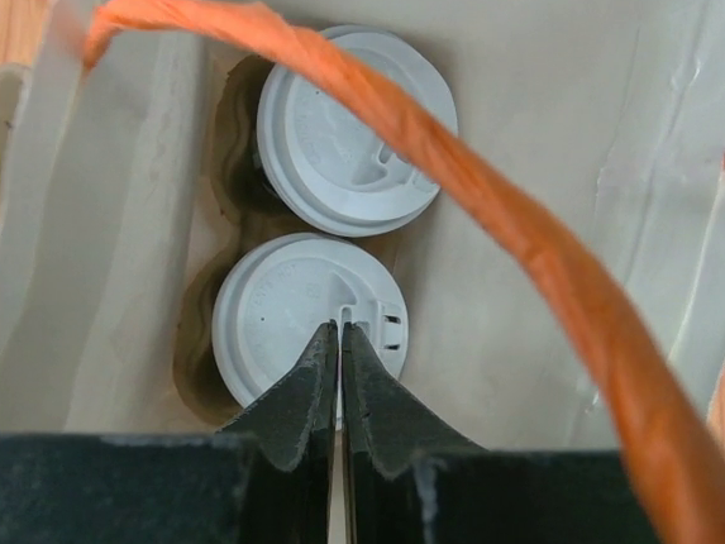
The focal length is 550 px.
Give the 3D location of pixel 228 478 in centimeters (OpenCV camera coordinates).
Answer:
(-0.8, 1.2, 3.2)

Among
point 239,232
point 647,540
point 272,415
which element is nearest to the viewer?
point 647,540

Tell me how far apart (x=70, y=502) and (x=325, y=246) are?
6.16 inches

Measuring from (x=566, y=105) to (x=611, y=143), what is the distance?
24 mm

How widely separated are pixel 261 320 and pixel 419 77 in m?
0.098

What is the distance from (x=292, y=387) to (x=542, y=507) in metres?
0.069

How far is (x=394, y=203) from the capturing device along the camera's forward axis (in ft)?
0.614

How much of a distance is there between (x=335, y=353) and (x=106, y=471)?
89 mm

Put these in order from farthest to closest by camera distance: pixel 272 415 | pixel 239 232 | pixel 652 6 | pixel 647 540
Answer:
pixel 239 232 → pixel 652 6 → pixel 272 415 → pixel 647 540

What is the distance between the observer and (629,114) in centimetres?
13.6

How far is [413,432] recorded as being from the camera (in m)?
0.078

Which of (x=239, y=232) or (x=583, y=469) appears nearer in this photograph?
(x=583, y=469)

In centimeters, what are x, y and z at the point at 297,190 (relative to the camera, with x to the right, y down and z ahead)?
(-2.1, -2.7, 17.9)

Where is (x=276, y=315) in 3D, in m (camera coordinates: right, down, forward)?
(-0.029, 0.014, 0.181)

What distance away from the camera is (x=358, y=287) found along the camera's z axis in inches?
7.39

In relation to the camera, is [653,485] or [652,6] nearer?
[653,485]

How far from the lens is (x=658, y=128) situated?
12.7cm

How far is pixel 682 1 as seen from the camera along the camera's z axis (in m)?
0.123

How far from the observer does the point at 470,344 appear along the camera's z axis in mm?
182

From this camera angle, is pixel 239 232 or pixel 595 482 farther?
pixel 239 232

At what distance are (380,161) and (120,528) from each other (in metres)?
0.163

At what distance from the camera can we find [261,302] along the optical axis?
18.0 cm

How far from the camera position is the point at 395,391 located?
9.7 centimetres
